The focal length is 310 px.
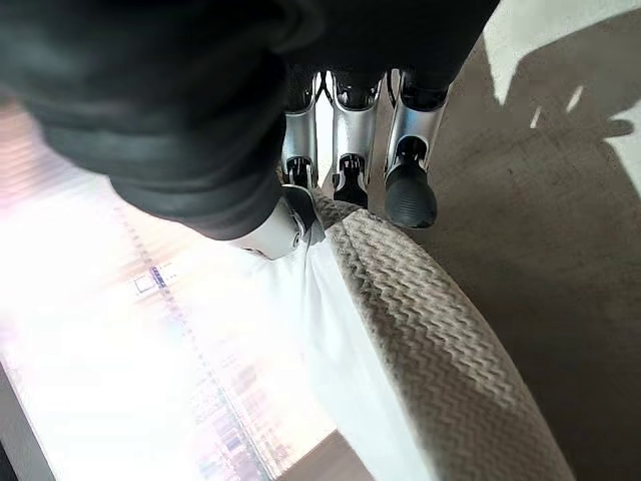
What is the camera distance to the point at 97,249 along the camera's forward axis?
95.5cm

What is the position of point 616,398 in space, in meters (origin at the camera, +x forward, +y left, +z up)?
(0.165, -0.164, -0.076)

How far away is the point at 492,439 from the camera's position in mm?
86

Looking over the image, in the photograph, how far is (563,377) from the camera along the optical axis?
178mm

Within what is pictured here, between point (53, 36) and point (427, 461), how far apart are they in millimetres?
122

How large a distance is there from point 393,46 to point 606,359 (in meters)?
0.20

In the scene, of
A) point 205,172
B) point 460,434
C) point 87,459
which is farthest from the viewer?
point 87,459

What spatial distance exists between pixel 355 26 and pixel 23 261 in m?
1.14

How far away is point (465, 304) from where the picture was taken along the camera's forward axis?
0.315 feet

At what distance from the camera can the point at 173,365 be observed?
0.90m

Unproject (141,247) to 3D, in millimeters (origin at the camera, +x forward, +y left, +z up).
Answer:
(1001, 523, 27)

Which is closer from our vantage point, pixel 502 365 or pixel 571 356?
pixel 502 365

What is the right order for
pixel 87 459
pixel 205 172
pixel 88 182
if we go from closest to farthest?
pixel 205 172, pixel 87 459, pixel 88 182

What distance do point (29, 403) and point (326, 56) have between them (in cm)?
106.1

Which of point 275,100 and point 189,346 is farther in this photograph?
point 189,346

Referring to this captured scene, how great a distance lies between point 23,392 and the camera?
773 mm

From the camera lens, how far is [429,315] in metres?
0.10

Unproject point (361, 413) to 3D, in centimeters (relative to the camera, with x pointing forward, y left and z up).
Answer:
(11.7, -2.0, -5.9)

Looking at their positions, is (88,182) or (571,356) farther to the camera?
(88,182)

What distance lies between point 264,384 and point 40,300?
66.7 cm

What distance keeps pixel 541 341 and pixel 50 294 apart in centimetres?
109.0

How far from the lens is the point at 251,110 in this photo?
0.199ft

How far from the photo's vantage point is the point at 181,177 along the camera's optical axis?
0.06 metres
